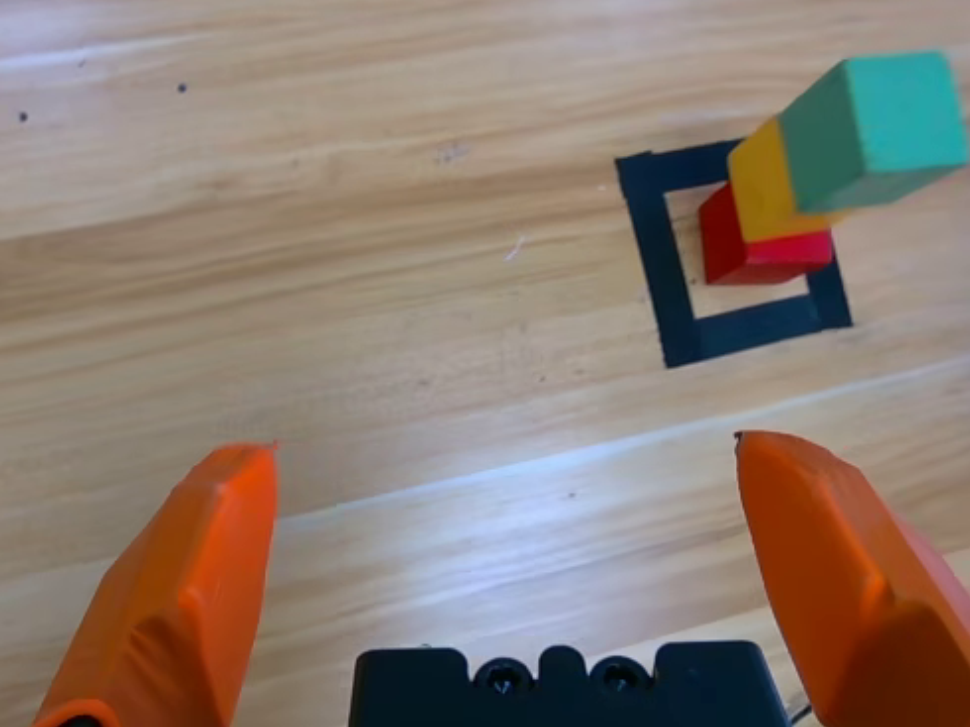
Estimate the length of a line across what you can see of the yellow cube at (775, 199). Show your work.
Real span: about 4.4 cm
Edge pixels: (737, 149), (801, 232)
Apparent span = sqrt((801 - 737)^2 + (232 - 149)^2) = 105 px
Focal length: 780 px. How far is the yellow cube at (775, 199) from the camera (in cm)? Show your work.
Distance from the camera = focal length * real span / apparent span = 780 * 4.4 / 105 = 32.7 cm
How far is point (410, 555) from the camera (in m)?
0.34
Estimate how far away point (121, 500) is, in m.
0.32
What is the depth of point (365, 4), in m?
0.36
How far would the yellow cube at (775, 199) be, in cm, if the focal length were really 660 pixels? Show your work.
Distance from the camera = focal length * real span / apparent span = 660 * 4.4 / 105 = 27.7 cm
